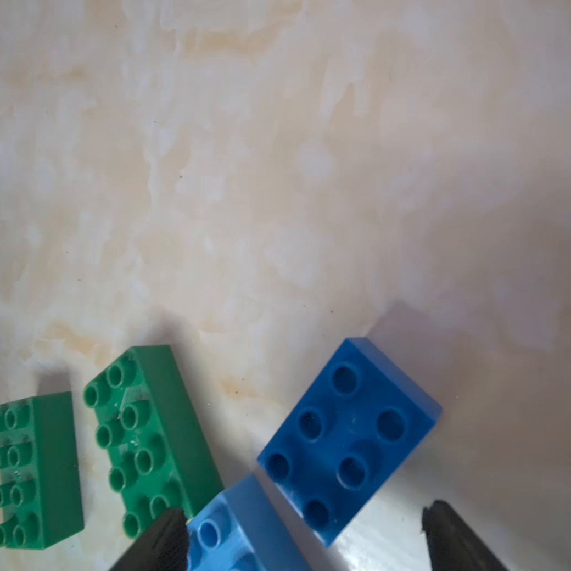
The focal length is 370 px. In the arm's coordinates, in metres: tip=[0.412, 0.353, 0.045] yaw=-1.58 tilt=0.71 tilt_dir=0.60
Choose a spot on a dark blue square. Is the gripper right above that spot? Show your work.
Dark blue square: pixel (346, 439)
Going straight down, the gripper lands at: (328, 512)
Gap right in the image ≈ 0.006 m
Gap up in the image ≈ 0.019 m
Image right, in the arm's axes = (cos(yaw), sin(yaw)) = (cos(-1.58), sin(-1.58)) = (-0.009, -1.000)
Image up, in the arm's axes = (-sin(yaw), cos(yaw)) = (1.000, -0.009)
Move = gap right * image right + gap up * image up = 0.006 * (-0.009, -1.000) + 0.019 * (1.000, -0.009) = (0.019, -0.006) m
Target = tip + move = (0.412, 0.353) + (0.019, -0.006) = (0.431, 0.347) m
Distance to move = sqrt(0.019^2 + (-0.006)^2) = 0.01992 m
Lined up (within 0.02 m)? 0.01992 < 0.02, so yes
